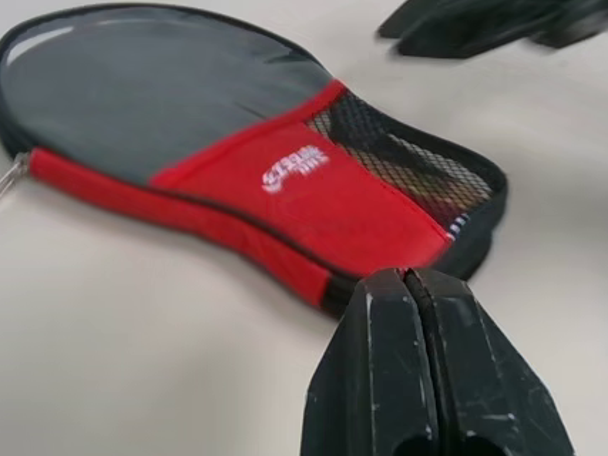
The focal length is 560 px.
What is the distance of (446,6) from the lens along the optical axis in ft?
0.75

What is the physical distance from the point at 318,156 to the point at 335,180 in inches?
0.78

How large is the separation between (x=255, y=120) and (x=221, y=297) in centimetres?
10.8

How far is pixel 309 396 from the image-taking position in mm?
72

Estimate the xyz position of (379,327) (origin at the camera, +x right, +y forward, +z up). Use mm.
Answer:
(10, 70, -13)

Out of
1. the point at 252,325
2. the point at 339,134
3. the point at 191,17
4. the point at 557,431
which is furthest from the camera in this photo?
the point at 191,17

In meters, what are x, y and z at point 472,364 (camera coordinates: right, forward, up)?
(0.020, 0.065, -0.016)

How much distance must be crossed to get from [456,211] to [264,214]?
0.09m

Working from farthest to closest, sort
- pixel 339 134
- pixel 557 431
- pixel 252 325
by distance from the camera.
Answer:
pixel 339 134 > pixel 252 325 > pixel 557 431

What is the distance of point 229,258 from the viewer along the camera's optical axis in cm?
24.3

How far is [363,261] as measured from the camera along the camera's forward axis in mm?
214

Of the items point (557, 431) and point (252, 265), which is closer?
point (557, 431)

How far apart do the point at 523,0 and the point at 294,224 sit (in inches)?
5.25

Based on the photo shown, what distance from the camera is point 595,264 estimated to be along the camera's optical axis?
0.26m

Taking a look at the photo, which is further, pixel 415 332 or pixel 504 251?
pixel 504 251

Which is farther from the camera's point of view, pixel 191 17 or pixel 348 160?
pixel 191 17

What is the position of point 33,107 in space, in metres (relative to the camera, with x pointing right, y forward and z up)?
(-0.134, 0.292, 0.060)

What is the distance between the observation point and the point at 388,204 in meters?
0.24

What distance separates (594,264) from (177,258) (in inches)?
7.68

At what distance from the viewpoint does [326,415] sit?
0.215 feet

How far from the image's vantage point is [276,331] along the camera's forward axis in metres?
0.22

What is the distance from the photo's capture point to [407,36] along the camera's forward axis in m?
0.24

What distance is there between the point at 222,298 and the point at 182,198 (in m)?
0.05
